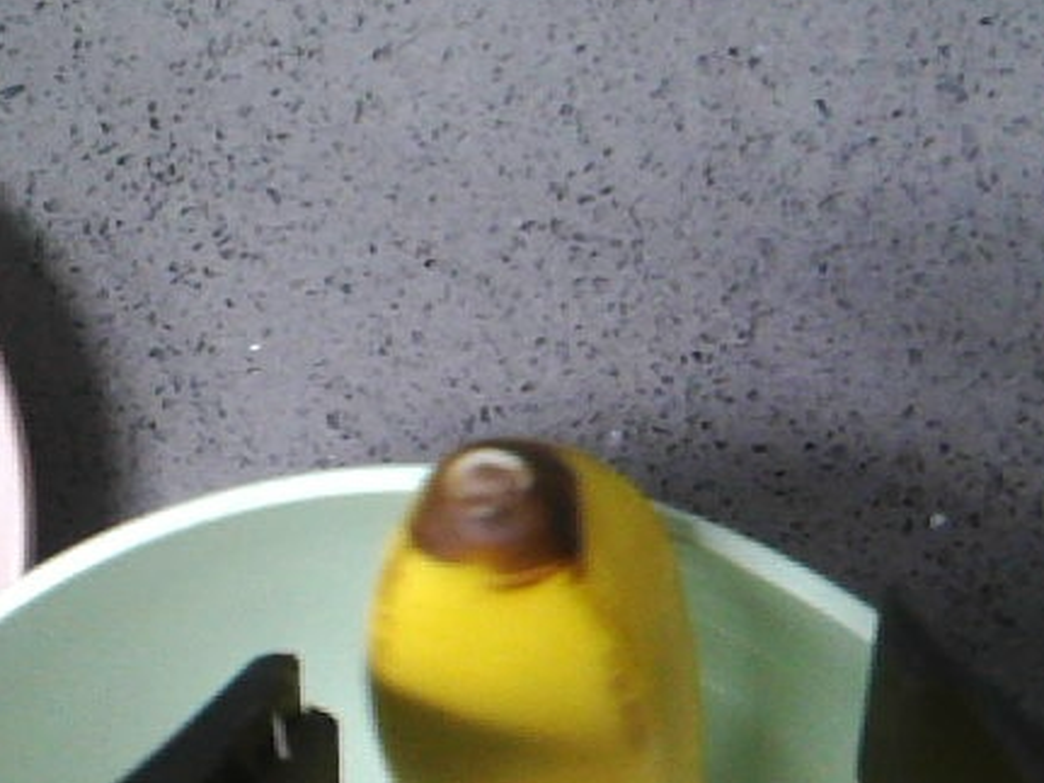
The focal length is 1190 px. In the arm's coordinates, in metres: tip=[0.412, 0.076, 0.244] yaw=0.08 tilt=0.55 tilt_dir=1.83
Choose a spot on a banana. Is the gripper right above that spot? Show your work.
Banana: at (531, 646)
Where the gripper would land: (609, 724)
Offset right in the picture: about -0.007 m
Offset up in the picture: about 0.009 m
Picture right, in the arm's axes = (cos(yaw), sin(yaw)) = (cos(0.08), sin(0.08)) = (0.997, 0.080)
Picture up, in the arm's axes = (-sin(yaw), cos(yaw)) = (-0.080, 0.997)
Move = offset right * picture right + offset up * picture up = -0.007 * (0.997, 0.080) + 0.009 * (-0.080, 0.997) = (-0.008, 0.008) m
Goal = tip + move = (0.412, 0.076) + (-0.008, 0.008) = (0.404, 0.084) m
Distance to move = sqrt((-0.008)^2 + 0.008^2) = 0.011 m
Lined up (within 0.02 m)? 0.011 < 0.02, so yes
